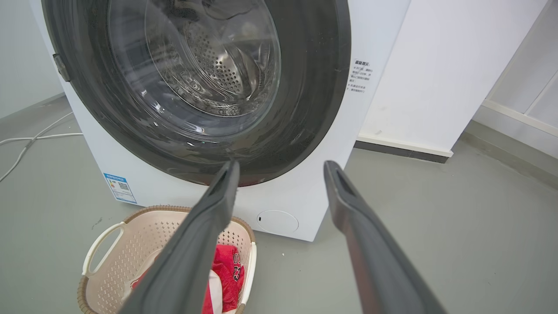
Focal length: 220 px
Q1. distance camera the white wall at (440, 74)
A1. 84.0 centimeters.

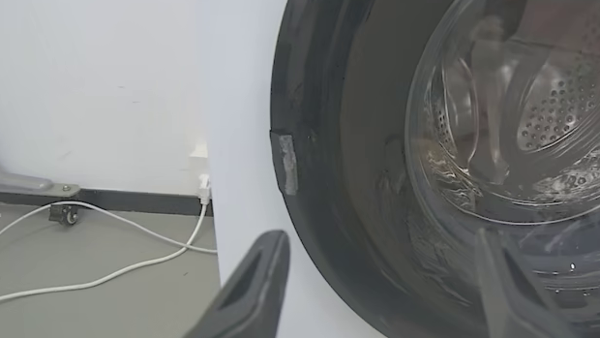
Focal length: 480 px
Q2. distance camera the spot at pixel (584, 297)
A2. 39.0 centimeters.

